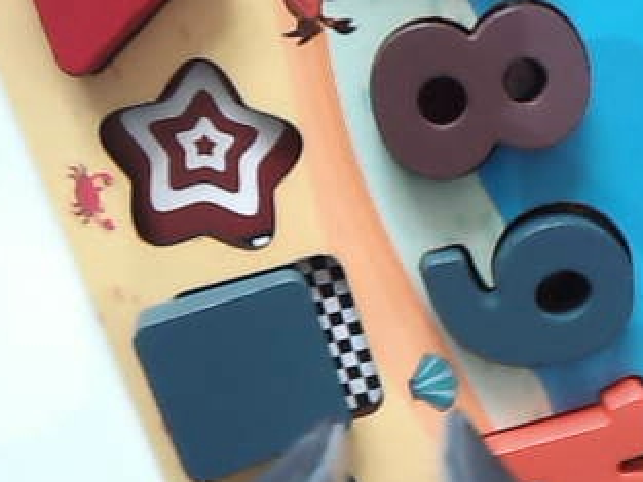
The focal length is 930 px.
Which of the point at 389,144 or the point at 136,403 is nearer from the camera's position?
the point at 389,144

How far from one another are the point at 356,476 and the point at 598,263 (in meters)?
0.07

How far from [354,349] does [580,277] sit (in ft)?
0.16

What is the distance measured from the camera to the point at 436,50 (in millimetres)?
165

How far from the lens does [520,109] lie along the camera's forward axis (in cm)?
16.7

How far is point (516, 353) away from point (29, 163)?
3.89 inches

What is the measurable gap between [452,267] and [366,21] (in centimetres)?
4.8

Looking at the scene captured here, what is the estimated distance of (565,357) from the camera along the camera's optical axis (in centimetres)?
17.7

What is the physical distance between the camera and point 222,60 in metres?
0.18

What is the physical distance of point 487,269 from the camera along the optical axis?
7.14 inches

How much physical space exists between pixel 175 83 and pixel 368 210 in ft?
0.14

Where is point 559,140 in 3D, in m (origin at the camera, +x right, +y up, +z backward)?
(0.043, 0.019, -0.168)

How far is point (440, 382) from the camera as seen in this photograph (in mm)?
188

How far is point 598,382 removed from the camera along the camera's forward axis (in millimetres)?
186

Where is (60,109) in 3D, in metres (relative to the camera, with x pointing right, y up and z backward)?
(-0.047, 0.024, -0.181)

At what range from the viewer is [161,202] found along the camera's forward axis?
188mm

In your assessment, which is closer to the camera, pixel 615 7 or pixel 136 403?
pixel 615 7

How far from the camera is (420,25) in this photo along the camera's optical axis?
0.17 m

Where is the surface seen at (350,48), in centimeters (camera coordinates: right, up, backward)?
(0.5, 3.5, -17.4)

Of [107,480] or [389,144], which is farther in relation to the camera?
[107,480]

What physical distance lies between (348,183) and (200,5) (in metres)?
0.04
